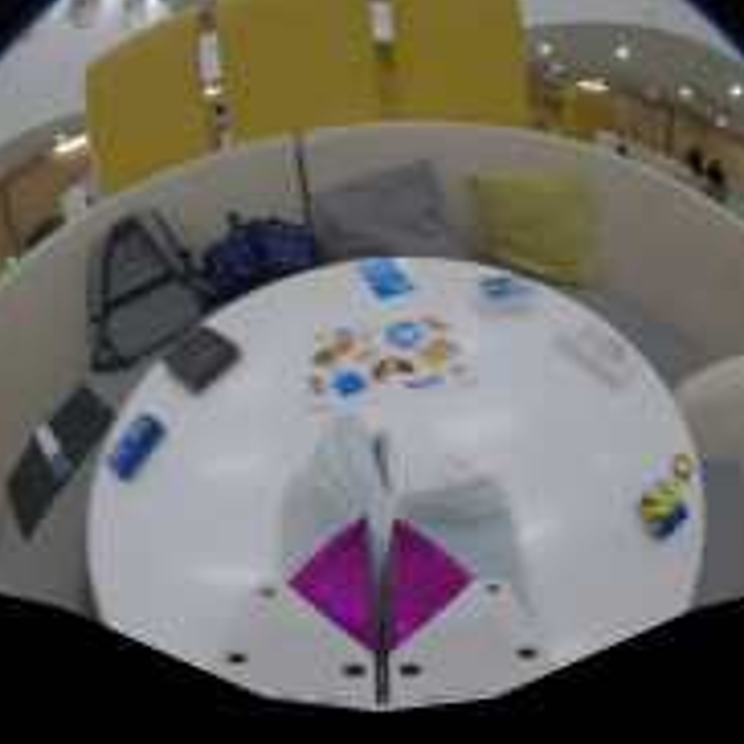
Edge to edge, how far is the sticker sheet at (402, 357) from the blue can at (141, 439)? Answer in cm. 20
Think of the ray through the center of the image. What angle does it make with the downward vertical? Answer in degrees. 45
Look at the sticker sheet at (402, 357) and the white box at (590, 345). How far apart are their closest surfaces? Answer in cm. 14
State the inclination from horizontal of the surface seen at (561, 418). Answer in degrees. 0
